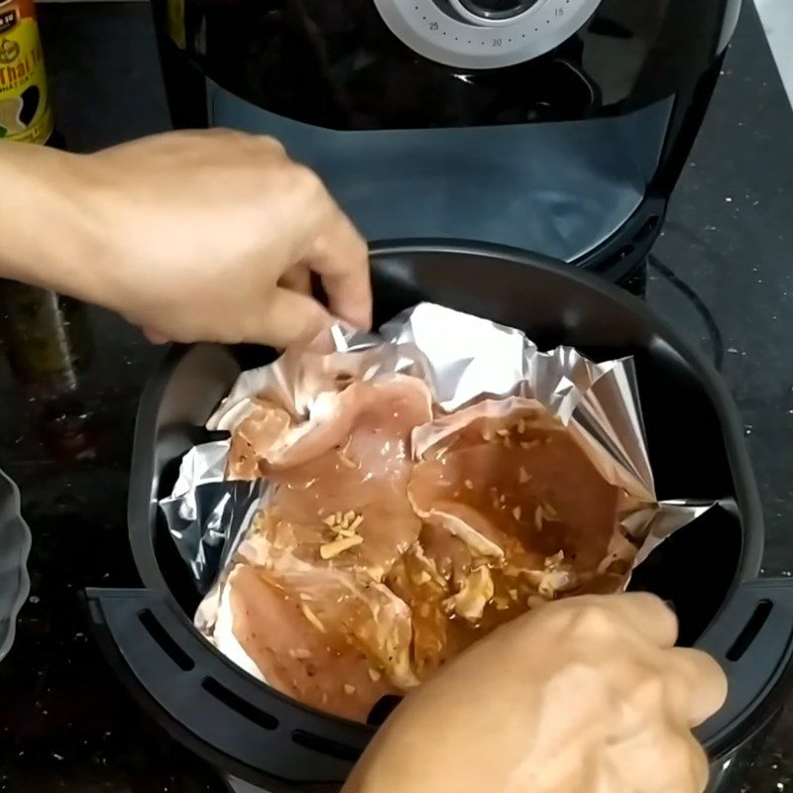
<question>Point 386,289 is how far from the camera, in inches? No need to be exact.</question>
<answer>26</answer>
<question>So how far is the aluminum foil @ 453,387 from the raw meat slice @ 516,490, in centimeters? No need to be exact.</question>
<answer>5</answer>
